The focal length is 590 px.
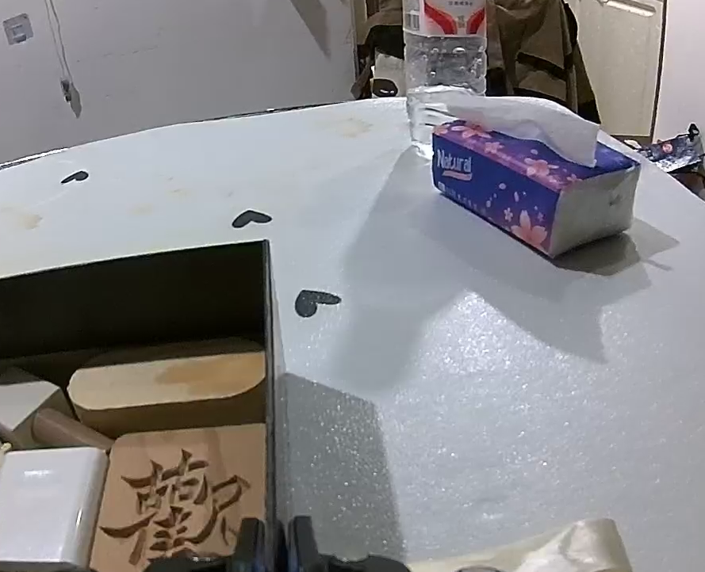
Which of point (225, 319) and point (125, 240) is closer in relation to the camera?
point (225, 319)

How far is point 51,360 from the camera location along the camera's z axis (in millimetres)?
242

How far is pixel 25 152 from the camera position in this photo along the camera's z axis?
108.0 centimetres

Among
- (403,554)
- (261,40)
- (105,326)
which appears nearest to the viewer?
(403,554)

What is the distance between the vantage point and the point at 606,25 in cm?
183.4

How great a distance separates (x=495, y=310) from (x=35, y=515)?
0.770 ft

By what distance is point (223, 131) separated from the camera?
22.31 inches

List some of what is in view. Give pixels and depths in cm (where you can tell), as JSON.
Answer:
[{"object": "water bottle", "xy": [444, 6]}, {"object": "cream ribbon", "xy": [577, 561], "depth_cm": 16.8}, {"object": "black box", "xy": [78, 303], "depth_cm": 23.3}, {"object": "white block", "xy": [42, 509], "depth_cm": 16.6}, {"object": "oval wooden slab", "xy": [173, 387], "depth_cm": 22.1}, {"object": "wooden tile", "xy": [181, 501], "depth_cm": 17.9}]

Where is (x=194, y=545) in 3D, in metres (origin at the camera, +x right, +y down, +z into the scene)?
(-0.048, 0.079, 0.164)

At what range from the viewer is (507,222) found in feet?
1.188

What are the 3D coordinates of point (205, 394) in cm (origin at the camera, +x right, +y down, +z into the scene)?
(-5.6, 4.1, 21.7)

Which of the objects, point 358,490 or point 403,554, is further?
point 358,490

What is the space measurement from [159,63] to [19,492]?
41.83 inches

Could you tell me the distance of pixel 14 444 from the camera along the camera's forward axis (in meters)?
0.208

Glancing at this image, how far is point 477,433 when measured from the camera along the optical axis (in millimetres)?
230

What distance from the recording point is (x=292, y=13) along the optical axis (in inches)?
42.17

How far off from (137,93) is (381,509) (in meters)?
1.092

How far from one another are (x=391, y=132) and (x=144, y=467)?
1.380 feet
